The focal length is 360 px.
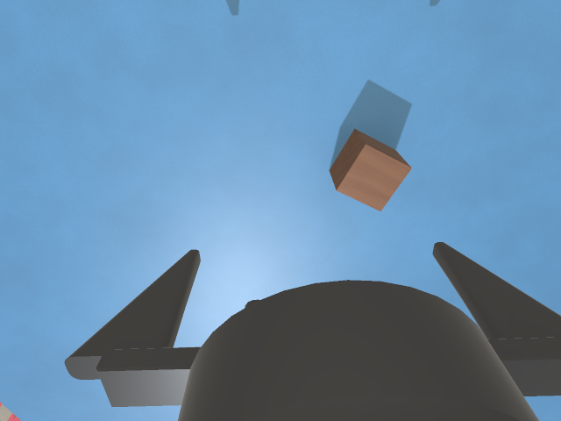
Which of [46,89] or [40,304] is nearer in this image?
[46,89]

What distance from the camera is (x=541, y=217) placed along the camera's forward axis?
21.9 centimetres

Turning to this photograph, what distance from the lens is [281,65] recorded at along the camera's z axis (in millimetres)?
176

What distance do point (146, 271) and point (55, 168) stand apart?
0.080 m

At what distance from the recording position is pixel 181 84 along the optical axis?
0.180m

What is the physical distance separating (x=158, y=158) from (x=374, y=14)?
129mm

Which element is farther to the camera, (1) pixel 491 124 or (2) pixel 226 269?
(2) pixel 226 269

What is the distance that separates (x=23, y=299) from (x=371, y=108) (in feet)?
0.822

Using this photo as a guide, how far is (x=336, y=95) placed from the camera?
0.183 m

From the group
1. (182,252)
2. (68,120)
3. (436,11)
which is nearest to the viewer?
(436,11)

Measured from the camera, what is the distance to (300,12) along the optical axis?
16.6 centimetres

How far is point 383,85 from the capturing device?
0.181m

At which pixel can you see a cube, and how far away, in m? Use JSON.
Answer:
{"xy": [368, 170], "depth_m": 0.174}

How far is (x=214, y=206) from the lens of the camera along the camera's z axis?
0.212m

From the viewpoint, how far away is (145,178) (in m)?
0.203

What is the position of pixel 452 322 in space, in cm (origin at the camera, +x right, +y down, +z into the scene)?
(2.9, 1.9, 6.1)

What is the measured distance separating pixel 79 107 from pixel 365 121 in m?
0.146

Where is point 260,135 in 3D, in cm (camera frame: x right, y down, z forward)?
(-1.0, -4.0, 19.2)
